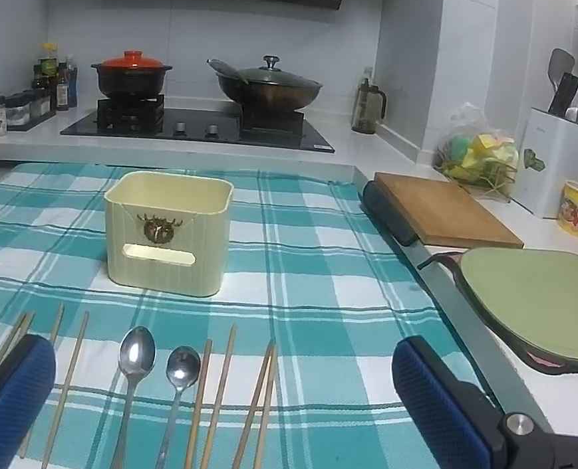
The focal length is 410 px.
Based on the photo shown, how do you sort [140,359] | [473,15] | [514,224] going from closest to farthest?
[140,359] < [514,224] < [473,15]

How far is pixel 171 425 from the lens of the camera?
0.344 m

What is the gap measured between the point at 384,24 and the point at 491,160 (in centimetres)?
75.4

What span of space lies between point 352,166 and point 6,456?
99.6cm

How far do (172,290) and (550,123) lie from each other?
3.000ft

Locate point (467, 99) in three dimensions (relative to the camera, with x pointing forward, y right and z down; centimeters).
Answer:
(105.8, 52.9, -37.6)

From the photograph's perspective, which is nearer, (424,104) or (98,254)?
(98,254)

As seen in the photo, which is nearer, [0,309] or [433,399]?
[433,399]

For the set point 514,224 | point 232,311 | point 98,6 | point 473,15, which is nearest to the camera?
point 232,311

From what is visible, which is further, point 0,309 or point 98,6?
point 98,6

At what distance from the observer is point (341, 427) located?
0.376m

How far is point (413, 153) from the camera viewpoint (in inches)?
45.24

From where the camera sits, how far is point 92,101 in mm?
1365

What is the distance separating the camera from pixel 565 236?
0.800m

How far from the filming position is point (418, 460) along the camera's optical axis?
13.57 inches

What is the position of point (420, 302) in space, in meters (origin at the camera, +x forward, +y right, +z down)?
(0.598, 0.202, 0.104)

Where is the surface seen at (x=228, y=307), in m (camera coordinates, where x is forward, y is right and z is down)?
(0.528, -0.078, 0.096)

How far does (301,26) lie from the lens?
1362 mm

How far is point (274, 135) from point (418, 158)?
0.425 metres

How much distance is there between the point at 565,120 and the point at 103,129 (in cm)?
119.9

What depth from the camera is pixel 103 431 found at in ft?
1.040

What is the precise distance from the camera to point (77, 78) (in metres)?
1.309

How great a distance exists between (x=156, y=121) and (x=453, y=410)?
3.927ft
